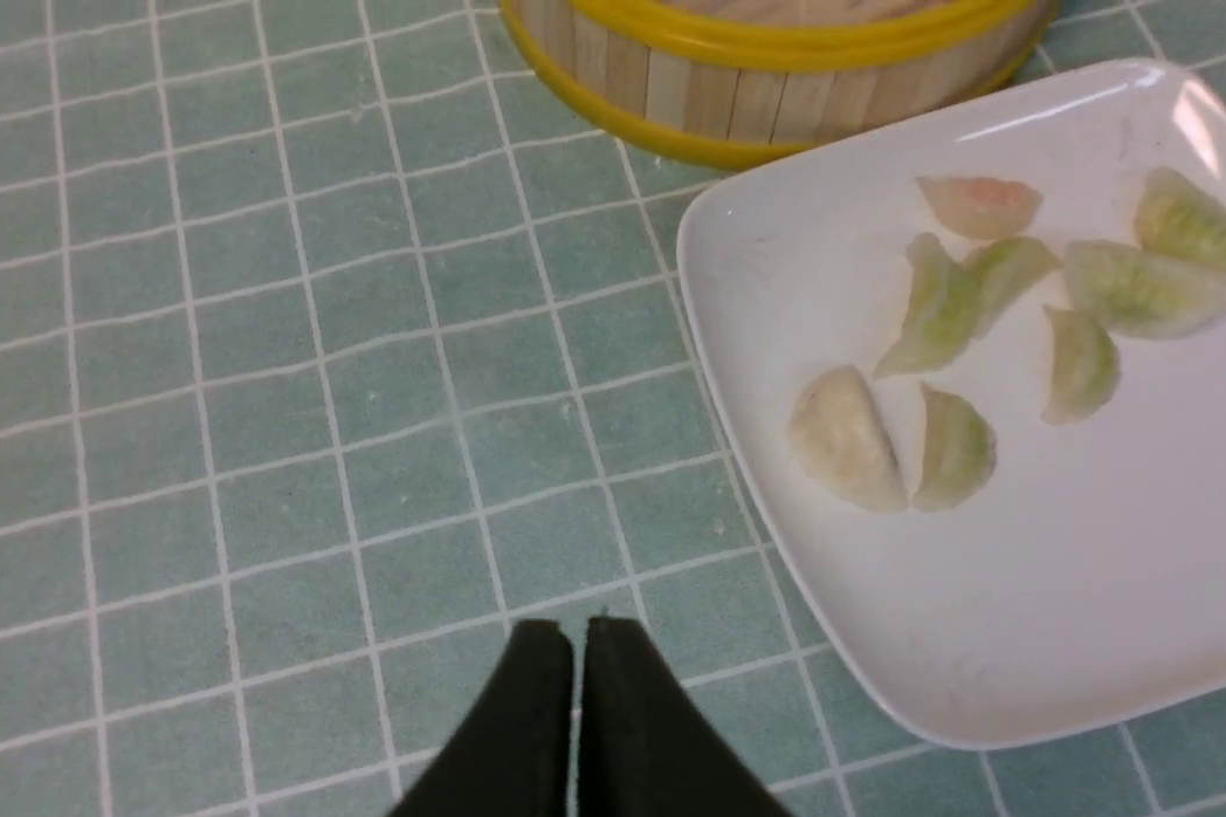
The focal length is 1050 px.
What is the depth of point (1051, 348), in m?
0.401
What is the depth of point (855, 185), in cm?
42.9
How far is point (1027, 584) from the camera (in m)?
0.369
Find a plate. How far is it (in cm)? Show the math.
Location: (1030, 633)
Edge pixels: (945, 111), (1132, 716)
Size in the image = sqrt((1132 - 945)^2 + (716 - 111)^2) = 633 px
Physical size ≈ 24.0 cm
Depth = focal length * physical size / size in the image = 1050 * 24.0 / 633 = 39.8 cm
